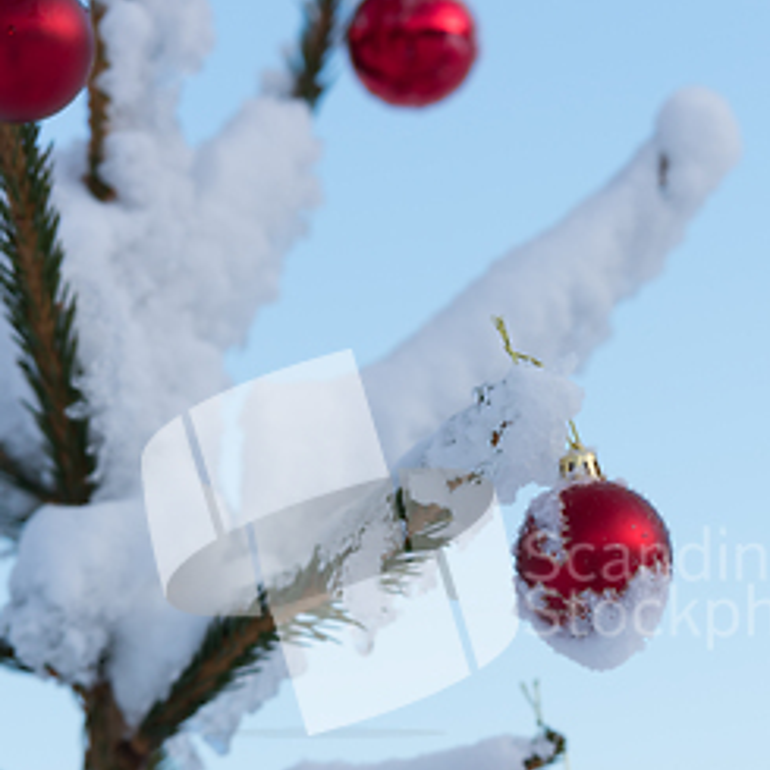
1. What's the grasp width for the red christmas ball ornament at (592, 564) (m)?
0.054 m
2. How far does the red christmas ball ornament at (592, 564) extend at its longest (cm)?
7.7 cm
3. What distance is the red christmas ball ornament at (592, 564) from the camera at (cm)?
58.6 cm
